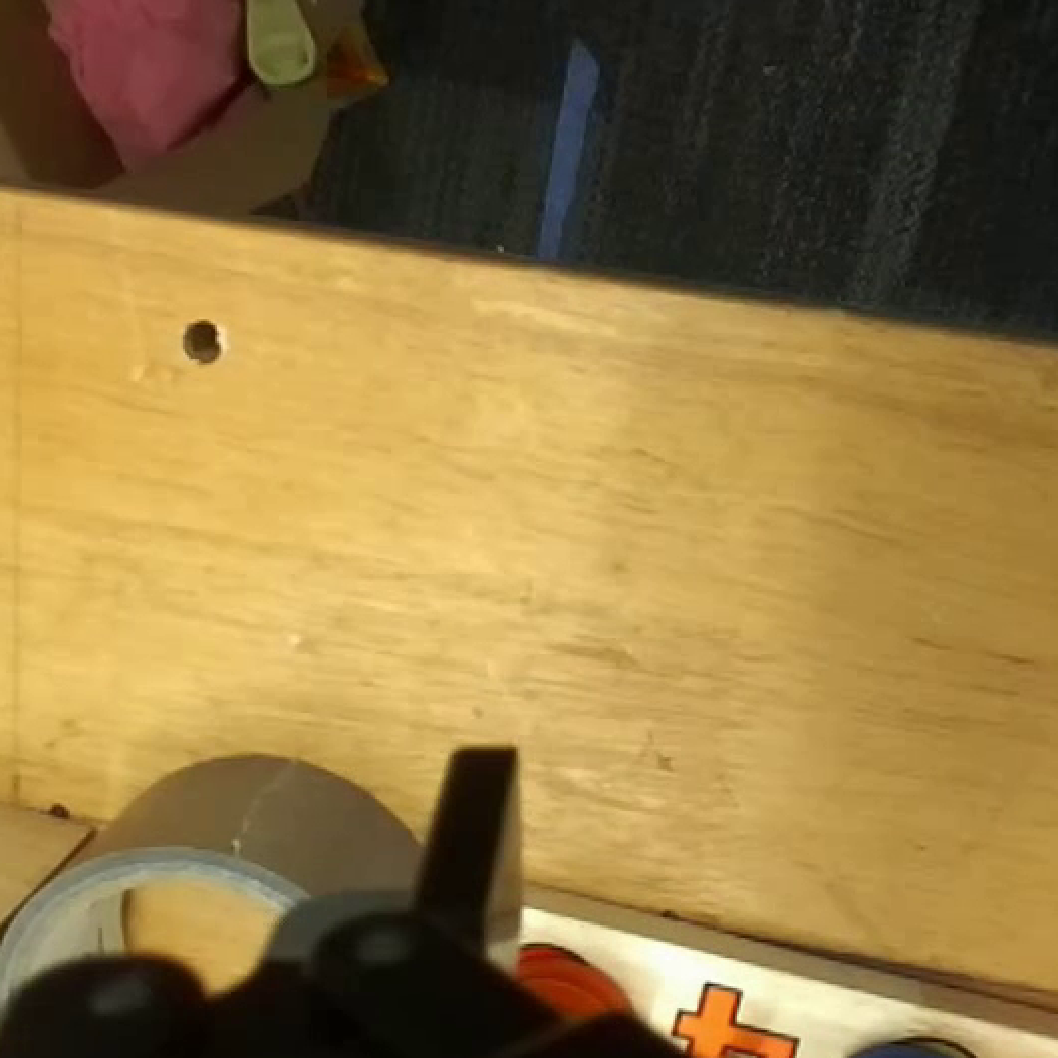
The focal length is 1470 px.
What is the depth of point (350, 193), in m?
1.20
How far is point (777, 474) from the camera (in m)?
0.31
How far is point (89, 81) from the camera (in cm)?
110.5
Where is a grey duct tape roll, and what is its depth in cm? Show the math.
Pixel: (261, 828)
Endpoints: (20, 908), (386, 809)
Span in pixels = √((386 - 20)² + (908 - 809)²) = 379 px
Actual span ≈ 7.8 cm
Depth = focal length · actual span / span in pixels = 1470 · 7.8 / 379 = 30.3 cm
